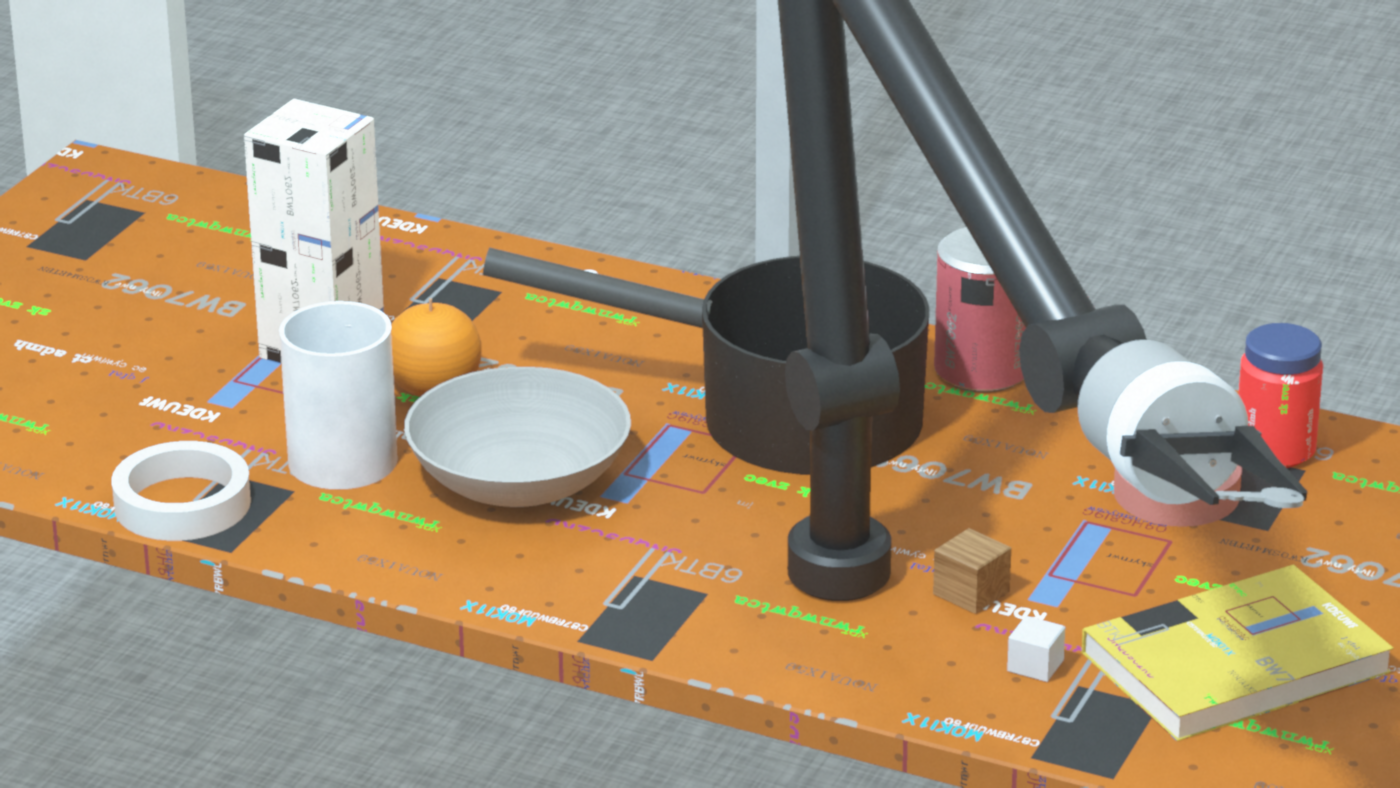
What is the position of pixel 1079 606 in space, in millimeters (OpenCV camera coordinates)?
(266, 149, 2745)

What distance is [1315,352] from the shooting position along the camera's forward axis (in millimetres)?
2863

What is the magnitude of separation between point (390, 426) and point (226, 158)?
2179 mm

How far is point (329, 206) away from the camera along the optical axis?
2.949 meters

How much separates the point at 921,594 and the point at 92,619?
1551 mm

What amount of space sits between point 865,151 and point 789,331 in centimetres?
202.0

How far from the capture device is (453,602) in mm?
2752

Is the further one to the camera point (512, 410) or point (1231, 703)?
point (512, 410)

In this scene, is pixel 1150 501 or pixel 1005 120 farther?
pixel 1005 120

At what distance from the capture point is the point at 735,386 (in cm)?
288.8

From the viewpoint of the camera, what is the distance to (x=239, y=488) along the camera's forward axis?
9.316 ft

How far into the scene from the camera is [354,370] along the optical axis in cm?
283.7

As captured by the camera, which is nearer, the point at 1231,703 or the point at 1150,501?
the point at 1231,703

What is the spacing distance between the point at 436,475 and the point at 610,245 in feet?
6.511

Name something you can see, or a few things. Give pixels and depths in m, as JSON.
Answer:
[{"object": "block", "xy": [1036, 648], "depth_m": 2.654}]

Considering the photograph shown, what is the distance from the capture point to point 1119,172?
4965 millimetres

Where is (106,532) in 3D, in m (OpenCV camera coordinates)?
(-0.430, 0.100, 2.836)

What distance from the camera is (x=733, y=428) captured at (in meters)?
2.909
